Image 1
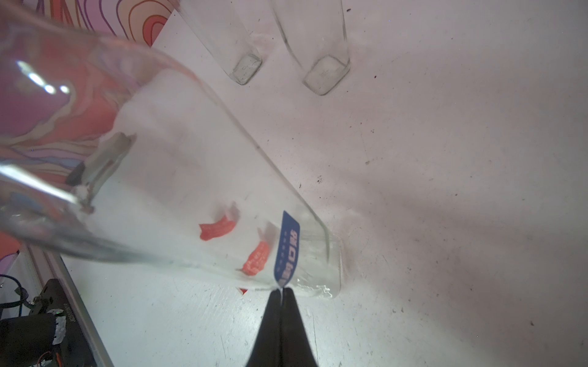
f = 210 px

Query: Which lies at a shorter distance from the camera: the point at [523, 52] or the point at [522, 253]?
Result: Looks like the point at [522, 253].
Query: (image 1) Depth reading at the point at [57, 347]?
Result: Depth: 305 millimeters.
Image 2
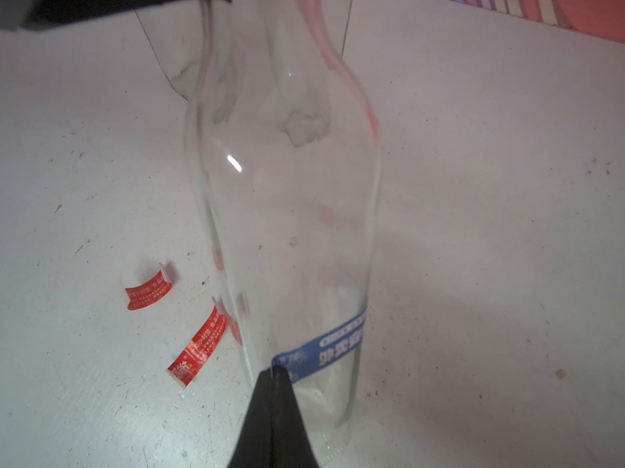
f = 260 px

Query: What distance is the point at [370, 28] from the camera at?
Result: It's 367 millimeters away.
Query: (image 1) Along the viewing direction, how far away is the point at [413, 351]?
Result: Approximately 161 millimeters.
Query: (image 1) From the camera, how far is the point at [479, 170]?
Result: Estimated at 180 millimeters.
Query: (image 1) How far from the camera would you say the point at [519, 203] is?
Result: It's about 163 millimeters away.
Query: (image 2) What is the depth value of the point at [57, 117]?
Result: Roughly 284 millimeters.
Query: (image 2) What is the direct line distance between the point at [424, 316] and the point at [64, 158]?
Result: Around 407 millimeters, point to point.
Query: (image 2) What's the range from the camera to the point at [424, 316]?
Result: Around 239 millimeters.
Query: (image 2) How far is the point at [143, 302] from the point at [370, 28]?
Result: ~416 millimeters
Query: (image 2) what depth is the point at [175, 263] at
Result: That's 235 millimeters.
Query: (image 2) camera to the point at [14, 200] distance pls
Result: Somewhere near 244 millimeters.
